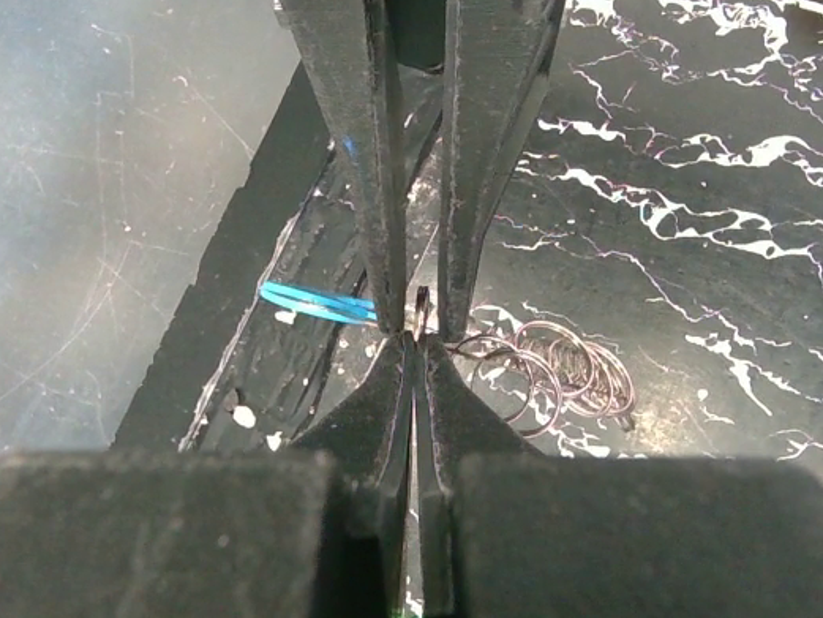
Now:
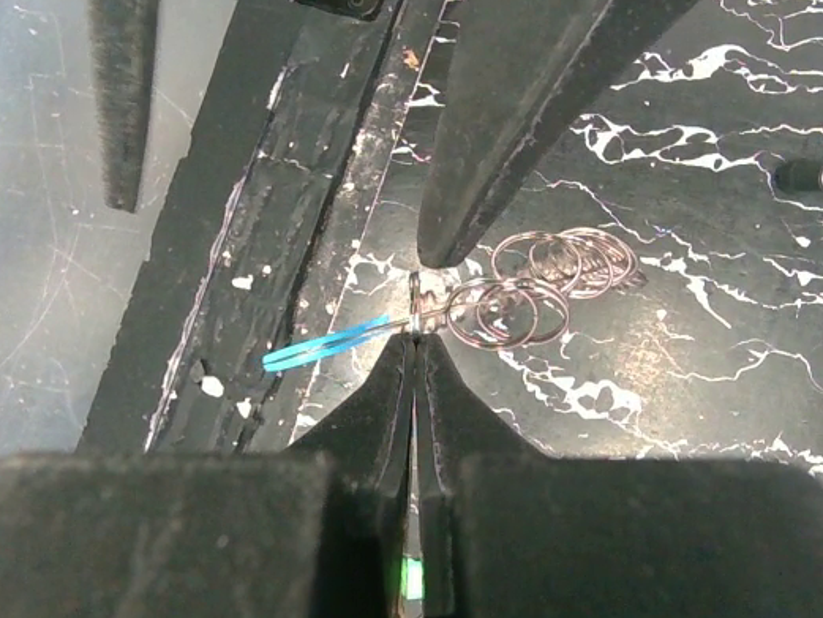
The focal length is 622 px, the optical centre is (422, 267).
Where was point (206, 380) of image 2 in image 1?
[238, 409]
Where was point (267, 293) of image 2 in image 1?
[309, 329]
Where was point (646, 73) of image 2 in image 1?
[706, 155]
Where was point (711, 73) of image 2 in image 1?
[770, 162]
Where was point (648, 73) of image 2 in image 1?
[707, 155]
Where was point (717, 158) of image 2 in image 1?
[770, 246]
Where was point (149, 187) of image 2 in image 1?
[203, 212]
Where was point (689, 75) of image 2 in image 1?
[748, 161]
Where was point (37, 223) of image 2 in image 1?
[88, 235]
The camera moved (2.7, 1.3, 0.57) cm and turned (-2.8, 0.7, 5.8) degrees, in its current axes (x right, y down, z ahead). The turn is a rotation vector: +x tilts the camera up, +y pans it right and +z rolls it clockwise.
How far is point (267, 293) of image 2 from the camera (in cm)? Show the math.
In image 1: (309, 329)
Lens distortion: small
With the camera's turn undone = (309, 329) rotated by (2.8, -0.7, -5.8) degrees = (307, 310)
Disparity in x = 307 - 267 = 40 px
Pixels from centre = 307 - 422 = -115 px
Depth = (focal length * move right - pixels from centre * move ahead) / disparity = (622 * 2.7 - (-115) * 0.57) / 40 = (1679.4 - (-65.55)) / 40 = 1744.95 / 40 = 43.6 cm
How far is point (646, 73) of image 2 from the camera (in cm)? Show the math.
In image 1: (706, 155)
Lens distortion: small
With the camera's turn undone = (706, 155) rotated by (2.8, -0.7, -5.8) degrees = (686, 96)
Disparity in x = 686 - 646 = 40 px
Pixels from centre = 686 - 422 = 264 px
Depth = (focal length * move right - pixels from centre * move ahead) / disparity = (622 * 2.7 - 264 * 0.57) / 40 = (1679.4 - 150.48) / 40 = 1528.92 / 40 = 38.2 cm
